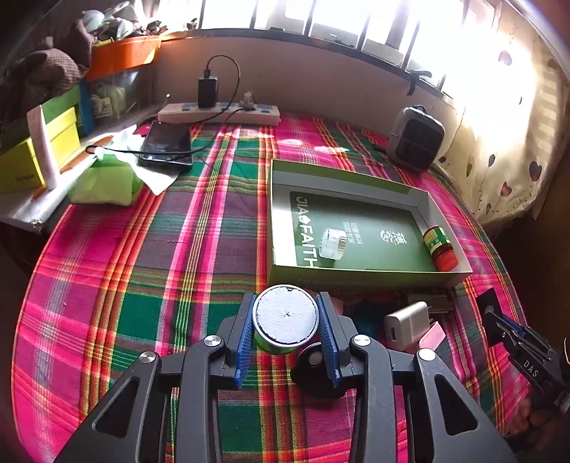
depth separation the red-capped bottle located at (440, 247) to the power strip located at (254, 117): 6.5 inches
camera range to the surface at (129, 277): 6.1 inches
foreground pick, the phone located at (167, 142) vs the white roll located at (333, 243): the white roll
